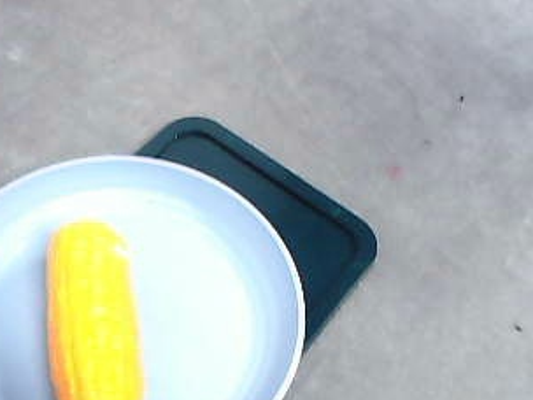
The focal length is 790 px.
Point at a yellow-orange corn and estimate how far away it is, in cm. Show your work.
Position in the image: (90, 320)
Edges: (50, 353), (139, 344)
Size in the image = √((139 − 50)² + (353 − 344)²) = 89 px
True size ≈ 4.6 cm
Distance = focal length × true size ÷ size in the image = 790 × 4.6 ÷ 89 = 40.8 cm
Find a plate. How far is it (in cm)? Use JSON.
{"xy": [214, 276], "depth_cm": 47.8}
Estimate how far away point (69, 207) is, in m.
0.479
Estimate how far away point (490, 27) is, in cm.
62.6
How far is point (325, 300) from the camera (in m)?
0.485
